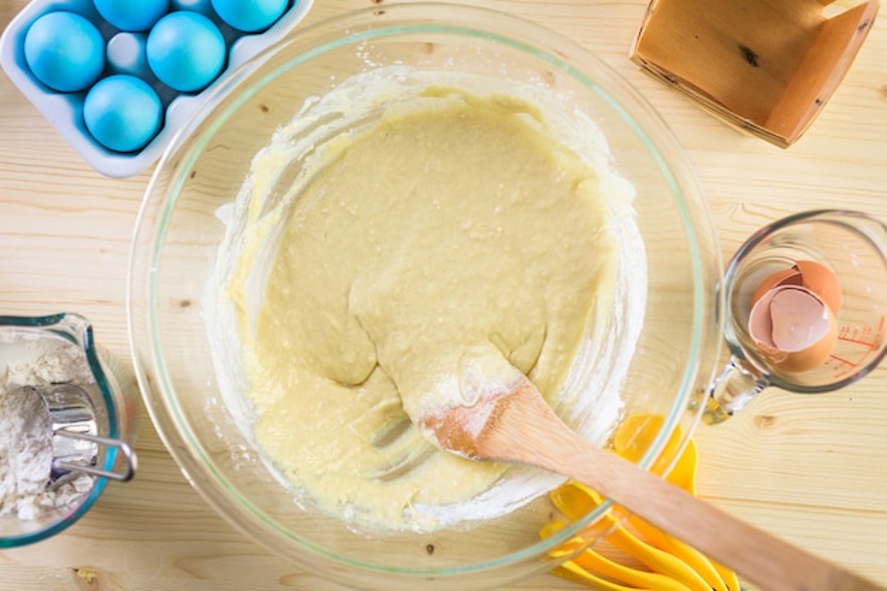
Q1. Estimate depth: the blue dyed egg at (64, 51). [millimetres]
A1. 650 millimetres

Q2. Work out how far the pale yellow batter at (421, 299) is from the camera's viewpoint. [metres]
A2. 0.666 metres

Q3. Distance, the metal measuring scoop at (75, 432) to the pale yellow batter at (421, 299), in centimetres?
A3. 19.4 centimetres

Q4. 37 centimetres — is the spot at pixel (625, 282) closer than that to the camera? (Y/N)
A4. N

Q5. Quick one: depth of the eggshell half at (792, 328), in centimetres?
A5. 68.0 centimetres

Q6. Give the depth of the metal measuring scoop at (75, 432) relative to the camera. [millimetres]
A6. 671 millimetres

